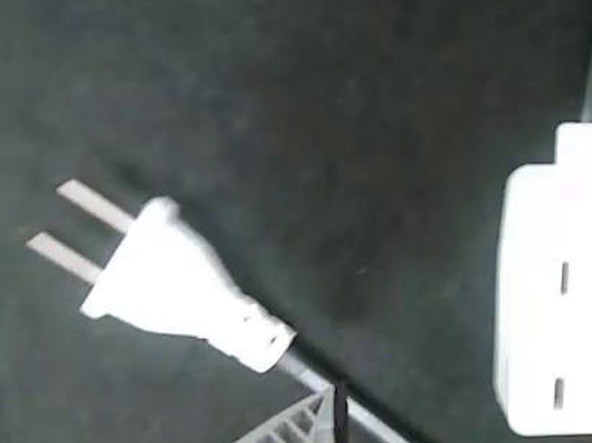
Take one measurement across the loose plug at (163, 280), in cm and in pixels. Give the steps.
Actual span ≈ 2.3 cm
Opposite edges: (147, 330), (183, 220)
Span in the image = √((183 − 147)² + (330 − 220)²) = 116 px
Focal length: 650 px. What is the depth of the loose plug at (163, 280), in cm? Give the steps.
Distance = focal length × actual span ÷ span in the image = 650 × 2.3 ÷ 116 = 12.9 cm
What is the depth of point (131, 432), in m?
0.147
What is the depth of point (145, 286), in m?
0.126
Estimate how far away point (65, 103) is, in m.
0.125
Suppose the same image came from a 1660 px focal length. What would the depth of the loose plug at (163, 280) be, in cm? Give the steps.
Distance = focal length × actual span ÷ span in the image = 1660 × 2.3 ÷ 116 = 32.9 cm
